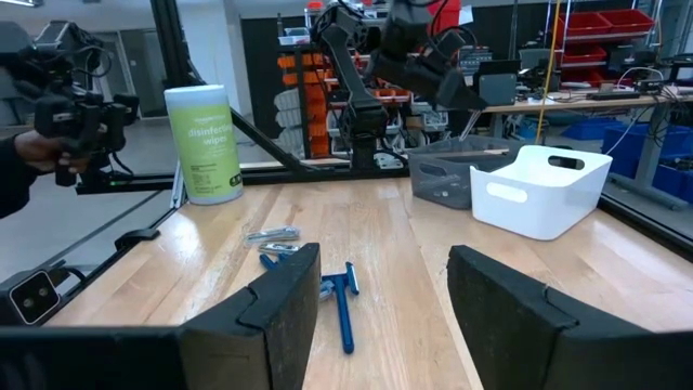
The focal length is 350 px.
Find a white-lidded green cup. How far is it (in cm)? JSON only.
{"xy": [204, 129], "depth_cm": 60.7}
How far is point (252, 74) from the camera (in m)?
4.085
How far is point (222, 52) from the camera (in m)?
4.192
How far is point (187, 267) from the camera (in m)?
0.462
